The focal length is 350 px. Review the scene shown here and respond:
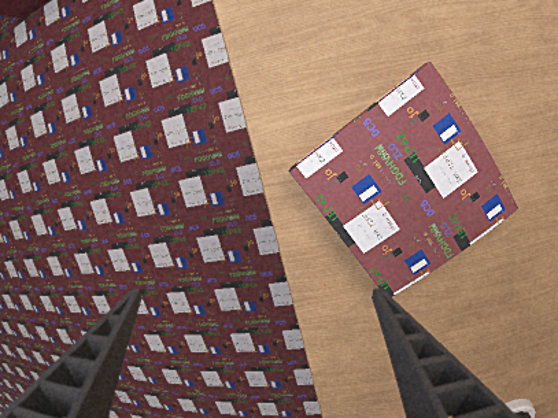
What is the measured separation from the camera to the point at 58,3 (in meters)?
1.004

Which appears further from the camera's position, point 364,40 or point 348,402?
point 348,402

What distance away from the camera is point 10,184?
52.04 inches

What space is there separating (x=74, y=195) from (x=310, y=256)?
1.244 meters

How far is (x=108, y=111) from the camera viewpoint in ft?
3.661

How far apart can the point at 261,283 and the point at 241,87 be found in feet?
3.204

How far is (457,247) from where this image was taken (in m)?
0.328

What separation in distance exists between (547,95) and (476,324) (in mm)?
281

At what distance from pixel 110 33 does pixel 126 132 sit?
1.224 feet

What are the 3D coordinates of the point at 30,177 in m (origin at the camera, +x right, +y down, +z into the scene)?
(-1.118, -0.123, 1.281)

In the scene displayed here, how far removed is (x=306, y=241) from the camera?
37.6 centimetres

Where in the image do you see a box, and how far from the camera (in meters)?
[407, 182], 0.316 meters

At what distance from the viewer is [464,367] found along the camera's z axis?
3.08 inches

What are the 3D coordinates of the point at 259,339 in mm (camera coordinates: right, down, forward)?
(-70, 520, 1316)

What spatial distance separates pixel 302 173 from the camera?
331 mm

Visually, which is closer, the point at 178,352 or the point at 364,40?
the point at 364,40

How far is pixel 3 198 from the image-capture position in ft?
4.463
